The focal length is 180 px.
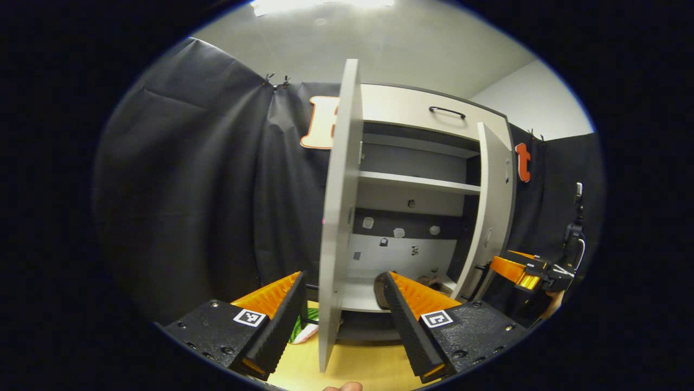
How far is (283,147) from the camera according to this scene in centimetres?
74.1

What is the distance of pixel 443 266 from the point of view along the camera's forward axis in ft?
2.199

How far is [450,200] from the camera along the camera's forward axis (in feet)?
2.166

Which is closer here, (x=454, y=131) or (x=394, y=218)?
(x=454, y=131)

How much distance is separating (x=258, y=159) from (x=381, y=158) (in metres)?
0.567

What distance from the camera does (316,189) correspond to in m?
0.747

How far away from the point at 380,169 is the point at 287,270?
2.269 feet

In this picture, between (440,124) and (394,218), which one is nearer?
(440,124)

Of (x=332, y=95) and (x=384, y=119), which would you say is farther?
(x=332, y=95)

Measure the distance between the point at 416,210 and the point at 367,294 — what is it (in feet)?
1.461

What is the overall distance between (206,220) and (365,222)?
635mm

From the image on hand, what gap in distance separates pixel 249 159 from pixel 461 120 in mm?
850

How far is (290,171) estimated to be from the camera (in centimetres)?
73.5

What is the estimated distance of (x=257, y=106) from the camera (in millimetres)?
654

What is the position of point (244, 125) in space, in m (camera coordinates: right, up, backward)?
(-0.458, 0.369, -0.608)

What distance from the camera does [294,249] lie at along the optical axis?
0.754 m

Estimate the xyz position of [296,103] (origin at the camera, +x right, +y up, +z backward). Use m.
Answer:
(-0.268, 0.563, -0.748)

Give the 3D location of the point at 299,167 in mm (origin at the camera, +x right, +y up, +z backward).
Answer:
(-219, 160, -742)

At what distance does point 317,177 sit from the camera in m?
0.745

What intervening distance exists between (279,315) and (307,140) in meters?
0.783

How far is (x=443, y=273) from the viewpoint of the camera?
0.669 meters
